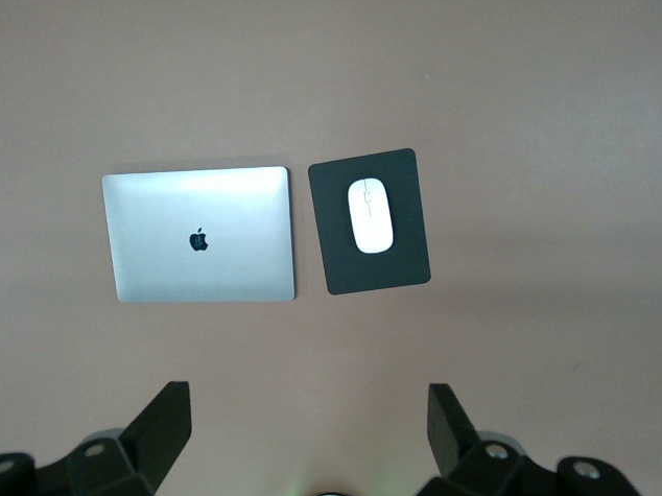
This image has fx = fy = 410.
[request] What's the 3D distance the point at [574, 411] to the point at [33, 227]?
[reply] approximately 95.1cm
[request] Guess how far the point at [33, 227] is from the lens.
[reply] approximately 68.4cm
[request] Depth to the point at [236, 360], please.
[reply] approximately 68.9cm
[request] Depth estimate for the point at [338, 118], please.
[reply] approximately 60.8cm
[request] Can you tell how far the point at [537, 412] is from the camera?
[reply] approximately 65.4cm
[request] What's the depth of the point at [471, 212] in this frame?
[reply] approximately 61.2cm
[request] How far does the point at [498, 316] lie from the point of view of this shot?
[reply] approximately 63.4cm
